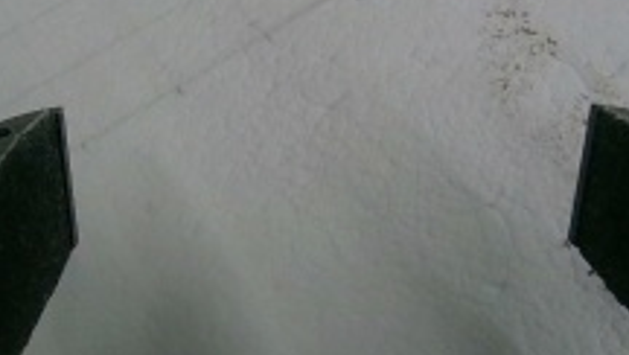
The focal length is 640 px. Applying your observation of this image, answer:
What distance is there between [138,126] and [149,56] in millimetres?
19

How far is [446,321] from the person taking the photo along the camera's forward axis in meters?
0.117

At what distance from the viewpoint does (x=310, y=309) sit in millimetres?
118

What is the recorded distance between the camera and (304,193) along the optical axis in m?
0.127

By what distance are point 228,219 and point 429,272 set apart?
1.54 inches

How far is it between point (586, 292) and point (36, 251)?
9.3 centimetres

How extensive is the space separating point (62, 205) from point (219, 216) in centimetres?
3.2

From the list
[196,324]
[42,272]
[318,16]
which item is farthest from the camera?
[318,16]

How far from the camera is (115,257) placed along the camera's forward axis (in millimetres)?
122

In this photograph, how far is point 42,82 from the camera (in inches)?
5.50

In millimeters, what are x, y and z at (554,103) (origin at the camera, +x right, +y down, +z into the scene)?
(50, -16, 136)

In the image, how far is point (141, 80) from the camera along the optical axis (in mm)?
140

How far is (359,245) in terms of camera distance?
0.404 ft

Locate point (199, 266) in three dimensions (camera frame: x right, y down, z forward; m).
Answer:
(-0.022, 0.017, 0.121)

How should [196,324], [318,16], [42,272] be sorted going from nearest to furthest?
[42,272] → [196,324] → [318,16]

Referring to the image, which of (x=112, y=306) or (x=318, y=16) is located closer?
(x=112, y=306)

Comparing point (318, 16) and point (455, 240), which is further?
point (318, 16)

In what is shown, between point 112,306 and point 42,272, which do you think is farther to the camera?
point 112,306

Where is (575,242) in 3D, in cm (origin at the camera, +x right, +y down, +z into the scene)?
(4.7, 1.2, 12.2)

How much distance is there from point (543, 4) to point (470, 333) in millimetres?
78

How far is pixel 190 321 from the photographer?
4.61 inches

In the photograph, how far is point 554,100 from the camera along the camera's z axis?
0.136 metres

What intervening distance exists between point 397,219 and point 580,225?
0.032m
